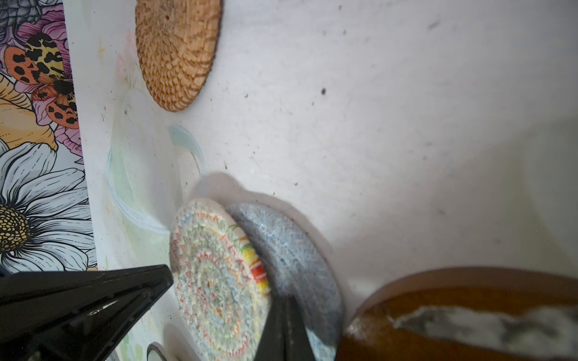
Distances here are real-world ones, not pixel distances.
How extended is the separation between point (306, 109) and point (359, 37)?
1.12 inches

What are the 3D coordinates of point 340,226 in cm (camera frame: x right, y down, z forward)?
(2.3, 1.4, 8.3)

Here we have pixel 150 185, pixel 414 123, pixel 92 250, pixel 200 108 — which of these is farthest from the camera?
pixel 92 250

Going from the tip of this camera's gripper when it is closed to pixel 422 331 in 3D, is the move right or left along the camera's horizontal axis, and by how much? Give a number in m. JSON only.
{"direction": "right", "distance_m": 0.042}

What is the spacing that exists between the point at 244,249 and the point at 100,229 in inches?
17.83

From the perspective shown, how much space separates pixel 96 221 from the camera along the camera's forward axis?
1.340 feet

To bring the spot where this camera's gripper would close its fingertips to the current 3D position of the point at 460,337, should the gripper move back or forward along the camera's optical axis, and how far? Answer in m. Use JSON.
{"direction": "back", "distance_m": 0.041}

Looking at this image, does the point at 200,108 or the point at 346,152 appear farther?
the point at 200,108

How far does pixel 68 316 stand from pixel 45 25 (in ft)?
1.76

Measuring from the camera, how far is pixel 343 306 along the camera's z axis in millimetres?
85

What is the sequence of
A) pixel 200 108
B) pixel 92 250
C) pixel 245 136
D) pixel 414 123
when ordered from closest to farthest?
pixel 414 123, pixel 245 136, pixel 200 108, pixel 92 250

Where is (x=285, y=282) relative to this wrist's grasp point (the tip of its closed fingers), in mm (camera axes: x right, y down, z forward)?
(2, -10, 2)

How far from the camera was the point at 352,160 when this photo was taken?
0.251ft

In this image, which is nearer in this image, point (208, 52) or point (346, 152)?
point (346, 152)

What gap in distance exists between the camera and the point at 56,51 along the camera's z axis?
1.269 feet

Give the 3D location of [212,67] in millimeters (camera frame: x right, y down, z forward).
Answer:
(-43, -69, 121)

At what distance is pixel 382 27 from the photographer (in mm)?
65

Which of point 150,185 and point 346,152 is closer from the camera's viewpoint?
point 346,152

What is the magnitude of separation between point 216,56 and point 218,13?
0.72 inches

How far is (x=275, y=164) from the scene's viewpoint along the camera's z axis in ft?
0.33

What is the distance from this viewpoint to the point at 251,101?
0.10 metres

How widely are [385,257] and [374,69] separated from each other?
0.06m

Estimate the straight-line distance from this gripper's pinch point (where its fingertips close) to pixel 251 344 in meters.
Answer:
0.04

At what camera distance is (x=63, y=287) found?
4.56 inches

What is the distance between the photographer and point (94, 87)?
0.920ft

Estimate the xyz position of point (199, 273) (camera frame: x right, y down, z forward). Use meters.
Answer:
(-0.057, 0.052, 0.137)
